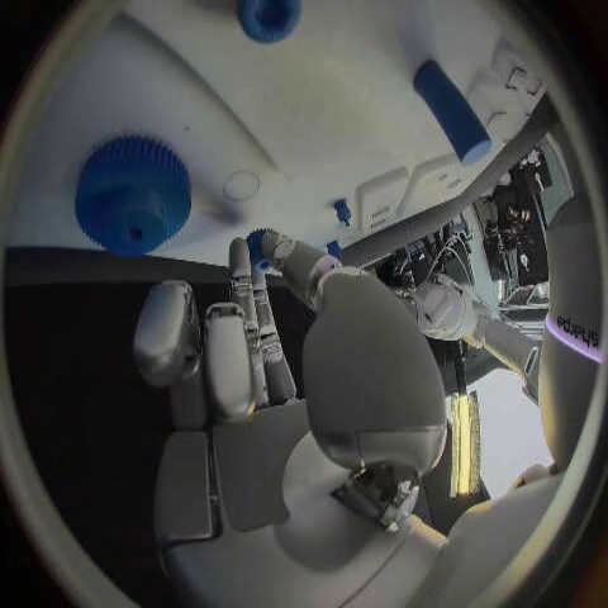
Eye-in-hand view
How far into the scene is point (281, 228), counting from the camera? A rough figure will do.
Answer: About 7 in
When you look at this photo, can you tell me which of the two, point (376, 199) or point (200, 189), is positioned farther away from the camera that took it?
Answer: Point (376, 199)
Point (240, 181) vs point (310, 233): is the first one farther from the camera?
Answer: Nope
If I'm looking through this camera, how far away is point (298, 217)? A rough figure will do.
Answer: About 6 in
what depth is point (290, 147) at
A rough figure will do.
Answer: About 3 in
